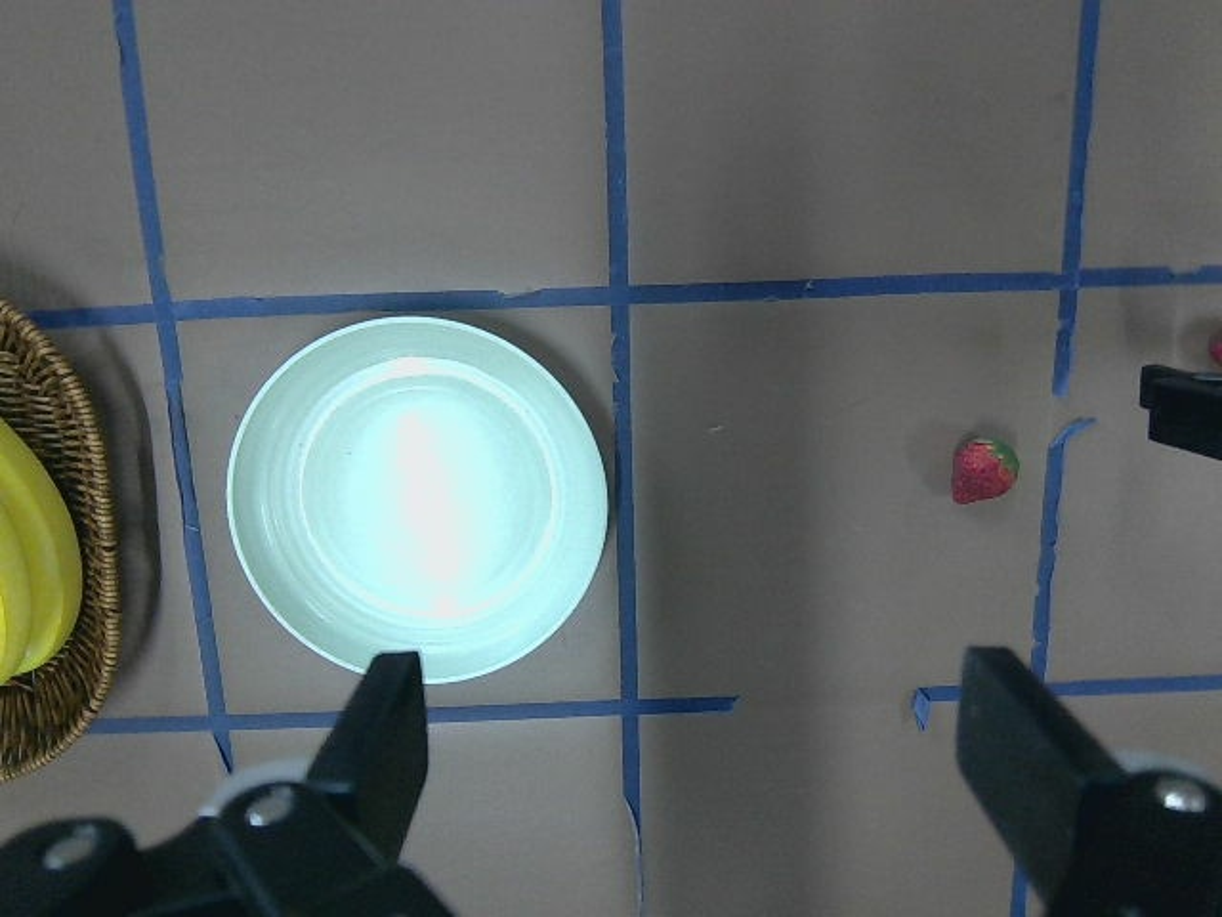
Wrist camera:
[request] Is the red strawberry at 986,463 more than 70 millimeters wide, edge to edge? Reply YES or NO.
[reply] NO
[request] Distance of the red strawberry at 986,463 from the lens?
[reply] 46.4 centimeters
